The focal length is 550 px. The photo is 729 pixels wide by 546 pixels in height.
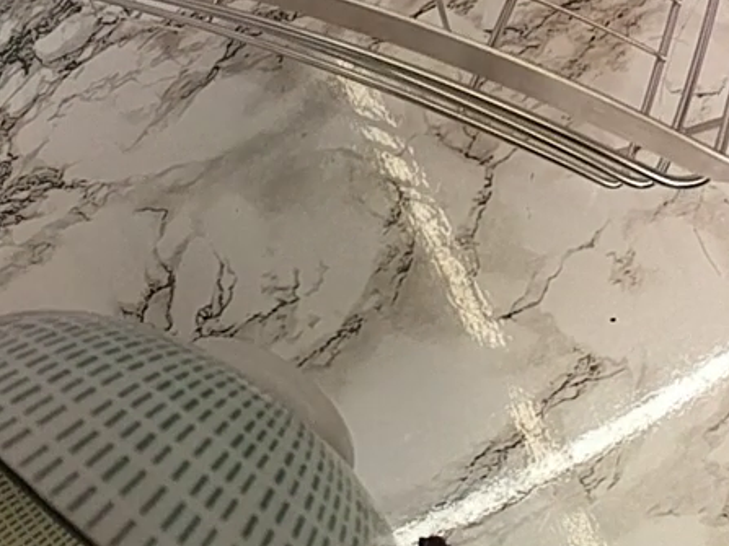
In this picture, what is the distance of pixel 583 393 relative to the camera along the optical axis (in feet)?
0.66

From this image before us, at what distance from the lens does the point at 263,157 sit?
22.0 cm

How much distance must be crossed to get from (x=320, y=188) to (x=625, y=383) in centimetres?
14.5

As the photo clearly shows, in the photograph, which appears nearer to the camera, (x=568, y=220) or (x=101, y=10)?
(x=568, y=220)

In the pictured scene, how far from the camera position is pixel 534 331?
0.670ft

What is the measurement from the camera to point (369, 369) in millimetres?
211

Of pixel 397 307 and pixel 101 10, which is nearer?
pixel 397 307

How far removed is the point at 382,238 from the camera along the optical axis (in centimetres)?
21.3

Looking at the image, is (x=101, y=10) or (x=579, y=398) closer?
(x=579, y=398)

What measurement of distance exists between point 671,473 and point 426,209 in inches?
5.93

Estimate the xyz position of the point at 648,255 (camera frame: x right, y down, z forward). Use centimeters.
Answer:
(11.3, -0.7, 20.0)

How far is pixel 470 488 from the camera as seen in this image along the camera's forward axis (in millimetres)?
205

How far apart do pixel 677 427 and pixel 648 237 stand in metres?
0.08

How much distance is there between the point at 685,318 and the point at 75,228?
0.27 metres

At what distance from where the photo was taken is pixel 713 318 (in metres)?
0.20

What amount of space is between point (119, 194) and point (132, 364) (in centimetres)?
18.8

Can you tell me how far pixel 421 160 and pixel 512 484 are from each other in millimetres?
134

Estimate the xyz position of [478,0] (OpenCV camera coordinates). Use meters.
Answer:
(0.048, -0.116, 0.212)

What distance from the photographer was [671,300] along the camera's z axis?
7.79 inches

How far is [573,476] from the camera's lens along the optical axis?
20.0cm

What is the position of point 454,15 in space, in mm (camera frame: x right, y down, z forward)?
(37, -109, 213)
